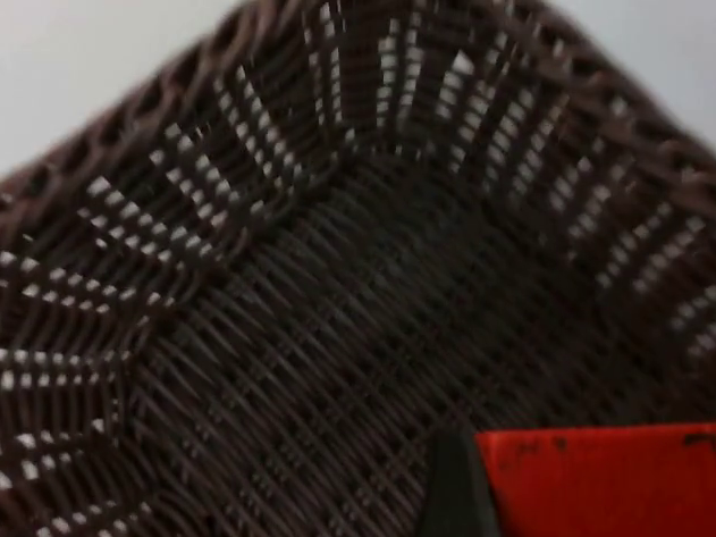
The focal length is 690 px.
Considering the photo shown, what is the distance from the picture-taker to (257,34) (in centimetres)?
18.0

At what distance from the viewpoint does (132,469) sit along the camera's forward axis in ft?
0.641

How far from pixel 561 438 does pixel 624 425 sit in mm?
114

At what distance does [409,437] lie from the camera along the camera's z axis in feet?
0.663

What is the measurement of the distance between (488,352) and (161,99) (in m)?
0.116

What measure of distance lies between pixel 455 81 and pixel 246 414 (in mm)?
116

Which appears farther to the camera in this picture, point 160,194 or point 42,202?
point 160,194

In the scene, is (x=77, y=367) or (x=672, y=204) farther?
(x=77, y=367)

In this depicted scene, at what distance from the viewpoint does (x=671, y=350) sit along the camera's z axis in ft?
0.657

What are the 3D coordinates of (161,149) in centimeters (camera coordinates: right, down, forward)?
(-5.1, -3.1, 18.1)

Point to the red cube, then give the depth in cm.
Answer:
(603, 483), 9.8 cm

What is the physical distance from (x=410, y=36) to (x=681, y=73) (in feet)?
0.356

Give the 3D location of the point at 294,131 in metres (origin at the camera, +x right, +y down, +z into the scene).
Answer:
(-0.019, -0.041, 0.208)

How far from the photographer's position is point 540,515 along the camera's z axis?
0.325ft

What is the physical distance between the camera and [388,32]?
0.652ft

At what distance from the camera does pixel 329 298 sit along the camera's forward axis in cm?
21.2

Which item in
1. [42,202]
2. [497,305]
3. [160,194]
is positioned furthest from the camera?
[497,305]

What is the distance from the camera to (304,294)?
212mm
